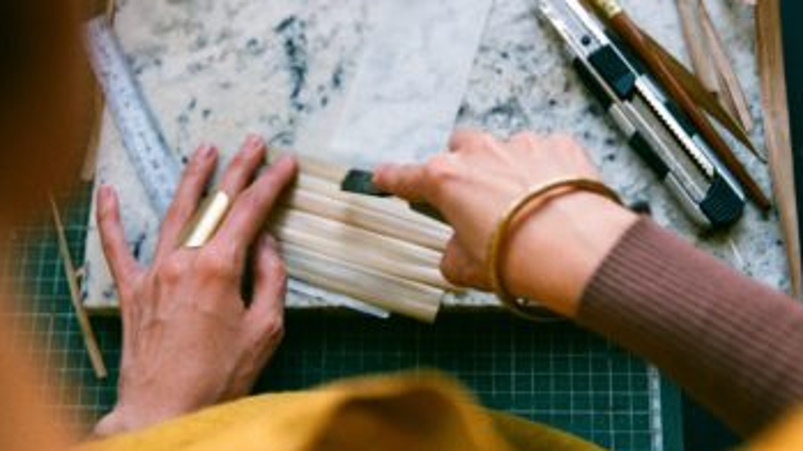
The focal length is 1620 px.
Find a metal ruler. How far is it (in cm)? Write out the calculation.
Position in the image: (153, 139)
Opposite edges: (83, 37), (376, 316)
Apparent span = √((376 - 83)² + (316 - 37)²) = 405 px
Physical span ≈ 21.1 cm
Depth = focal length × physical span / apparent span = 1620 × 21.1 / 405 = 84.4 cm
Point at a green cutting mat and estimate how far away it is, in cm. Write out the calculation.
Position in the image: (376, 346)
Opposite edges: (17, 304), (679, 401)
Apparent span = √((679 - 17)² + (401 - 304)²) = 669 px
Physical span ≈ 33.5 cm
Depth = focal length × physical span / apparent span = 1620 × 33.5 / 669 = 81.1 cm
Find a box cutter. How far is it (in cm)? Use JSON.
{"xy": [640, 109], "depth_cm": 81.3}
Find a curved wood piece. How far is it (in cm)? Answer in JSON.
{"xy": [778, 118], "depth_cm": 82.7}
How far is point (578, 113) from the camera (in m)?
0.83
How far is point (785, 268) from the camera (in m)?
0.81
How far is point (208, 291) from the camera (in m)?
0.79
